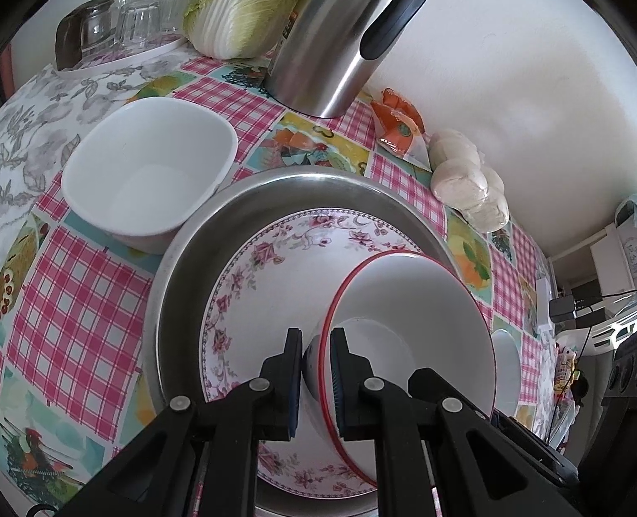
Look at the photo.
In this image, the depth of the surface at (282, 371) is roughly 0.084 m.
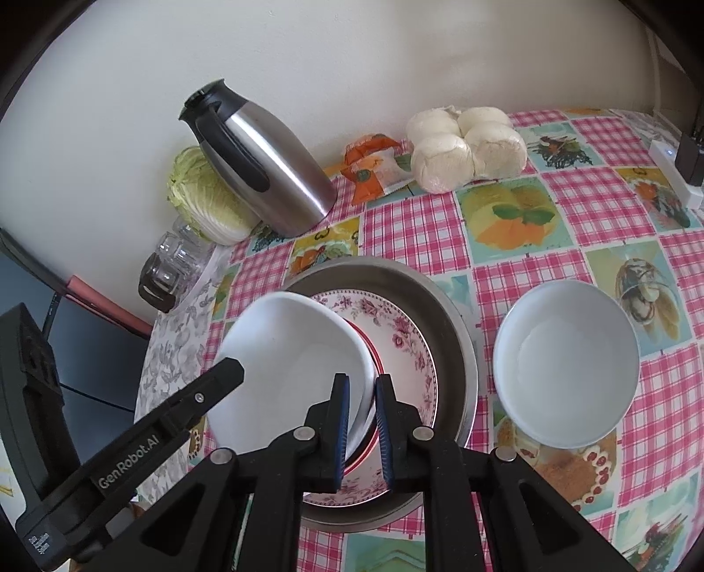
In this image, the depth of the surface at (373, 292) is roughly 0.230 m.
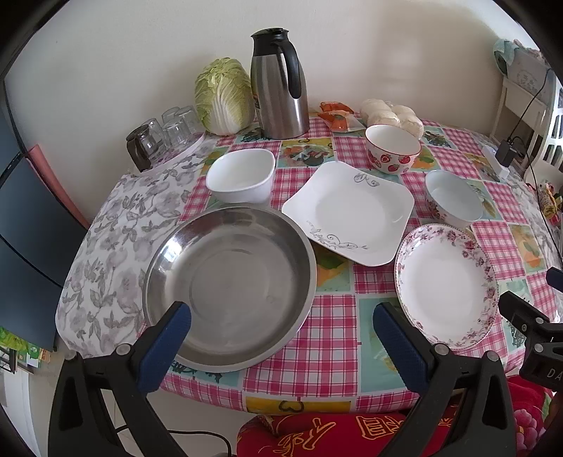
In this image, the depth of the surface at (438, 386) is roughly 0.042 m.
